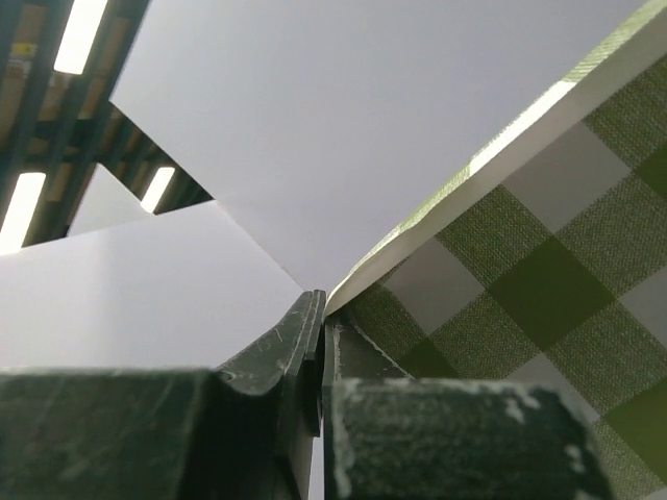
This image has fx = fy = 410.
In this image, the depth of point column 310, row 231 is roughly 663 mm.
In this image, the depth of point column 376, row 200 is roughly 598 mm.
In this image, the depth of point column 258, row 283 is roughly 648 mm.
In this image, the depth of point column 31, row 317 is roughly 426 mm.
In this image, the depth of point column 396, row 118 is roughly 549 mm.
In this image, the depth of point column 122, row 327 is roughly 468 mm.
